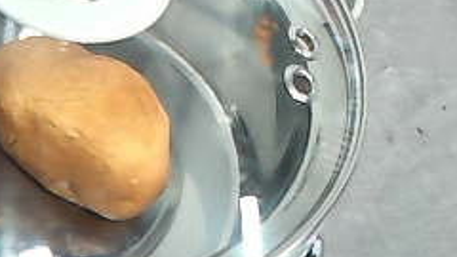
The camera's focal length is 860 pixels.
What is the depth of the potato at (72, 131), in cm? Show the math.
Physical size: about 6.1 cm
Edges: (46, 188), (108, 57)
Size in pixels = sqrt((108 - 46)^2 + (188 - 57)^2) = 145 px
Depth = focal length * physical size / size in pixels = 860 * 6.1 / 145 = 36.2 cm
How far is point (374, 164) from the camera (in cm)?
51.5
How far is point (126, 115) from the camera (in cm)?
35.1
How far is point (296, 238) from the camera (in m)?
0.300
